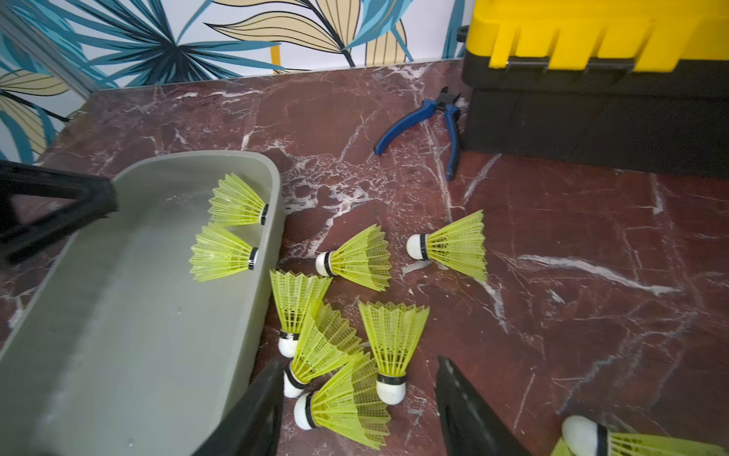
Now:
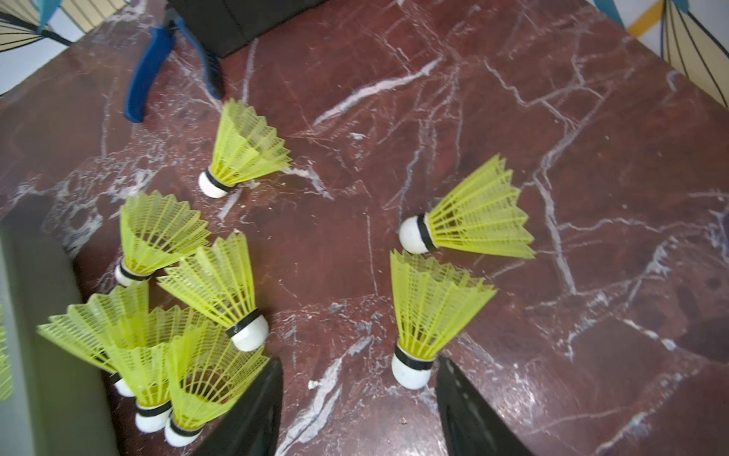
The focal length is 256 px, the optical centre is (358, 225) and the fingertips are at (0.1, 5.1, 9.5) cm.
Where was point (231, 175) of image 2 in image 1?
[440, 256]
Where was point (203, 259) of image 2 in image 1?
[395, 318]
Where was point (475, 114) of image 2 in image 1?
[697, 371]
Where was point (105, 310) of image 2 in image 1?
[312, 289]
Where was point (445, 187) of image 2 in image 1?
[628, 413]
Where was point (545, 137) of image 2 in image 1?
out of view
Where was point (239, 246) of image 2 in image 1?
[421, 321]
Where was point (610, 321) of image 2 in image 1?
out of view
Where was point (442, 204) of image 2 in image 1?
[624, 432]
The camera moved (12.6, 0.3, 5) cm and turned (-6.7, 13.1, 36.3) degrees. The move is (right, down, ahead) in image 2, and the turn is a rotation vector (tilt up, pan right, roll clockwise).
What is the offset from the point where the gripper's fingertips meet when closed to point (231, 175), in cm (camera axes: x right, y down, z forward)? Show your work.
In image 1: (440, 256)
Lens distortion: small
Corrected for the turn = (440, 256) rotated by (6.7, -13.1, -36.3) degrees = (376, 192)
Parallax in x = 376 − 231 = 145 px
Pixels from centre = 376 − 358 = 18 px
Depth = (focal length × move right − pixels from centre × move ahead) / parallax = (256 × 12.6 − 18 × 5) / 145 = (3225.6 − 90) / 145 = 3135.6 / 145 = 21.6 cm
Right of the camera ≈ -10.7 cm
Down from the camera ≈ -3.9 cm
Offset = (right, down, depth) − fingertips = (-10.7, -3.9, 21.6) − (0.1, 5.1, 9.5) = (-10.8, -9.0, 12.1) cm
Is that point where the fingertips would close? no
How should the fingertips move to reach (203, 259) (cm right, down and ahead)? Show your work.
In image 1: (395, 318)
Lens distortion: small
Corrected for the turn = (395, 318) rotated by (6.7, -13.1, -36.3) degrees = (376, 265)
Parallax in x = 376 − 203 = 173 px
Pixels from centre = 376 − 358 = 18 px
Depth = (focal length × move right − pixels from centre × move ahead) / parallax = (256 × 12.6 − 18 × 5) / 173 = (3225.6 − 90) / 173 = 3135.6 / 173 = 18.1 cm
Right of the camera = (x − centre x) × depth / focal length = (203 − 358) × 18.1 / 256 = -11.0 cm
Down from the camera = (y − centre y) × depth / focal length = (259 − 225) × 18.1 / 256 = 2.4 cm
Offset = (right, down, depth) − fingertips = (-11.0, 2.4, 18.1) − (0.1, 5.1, 9.5) = (-11.1, -2.7, 8.6) cm
Is that point where the fingertips would close? no
